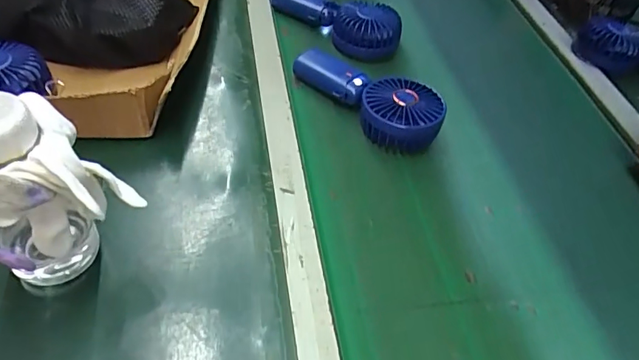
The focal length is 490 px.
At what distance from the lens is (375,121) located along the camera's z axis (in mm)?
500

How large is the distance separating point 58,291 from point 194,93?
0.808 ft

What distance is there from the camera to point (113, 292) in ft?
1.195

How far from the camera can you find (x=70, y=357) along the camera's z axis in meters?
0.331

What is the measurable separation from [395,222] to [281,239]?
0.378 ft

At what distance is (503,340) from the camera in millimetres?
400

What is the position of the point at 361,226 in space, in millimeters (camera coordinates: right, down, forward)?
(39, 44, 463)

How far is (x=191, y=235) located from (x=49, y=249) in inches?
4.55

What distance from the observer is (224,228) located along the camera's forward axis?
411 millimetres

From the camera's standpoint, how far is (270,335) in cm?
35.5

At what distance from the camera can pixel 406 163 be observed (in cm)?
50.9

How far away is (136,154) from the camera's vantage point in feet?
1.518

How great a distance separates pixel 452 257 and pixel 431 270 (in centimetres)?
2.4

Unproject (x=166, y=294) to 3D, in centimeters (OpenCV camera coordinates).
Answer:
(-11.6, 8.7, 36.6)

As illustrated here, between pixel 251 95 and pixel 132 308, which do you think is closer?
pixel 132 308

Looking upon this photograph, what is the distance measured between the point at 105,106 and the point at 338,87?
245 mm

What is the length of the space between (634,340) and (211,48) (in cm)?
51.5

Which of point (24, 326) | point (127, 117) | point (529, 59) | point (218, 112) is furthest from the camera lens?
point (529, 59)

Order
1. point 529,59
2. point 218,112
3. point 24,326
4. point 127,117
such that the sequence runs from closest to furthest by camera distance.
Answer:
point 24,326 < point 127,117 < point 218,112 < point 529,59

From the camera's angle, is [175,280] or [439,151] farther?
[439,151]

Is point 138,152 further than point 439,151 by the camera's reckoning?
No

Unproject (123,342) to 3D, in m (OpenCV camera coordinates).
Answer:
(-0.139, 0.114, 0.339)

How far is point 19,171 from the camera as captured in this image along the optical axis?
10.56 inches
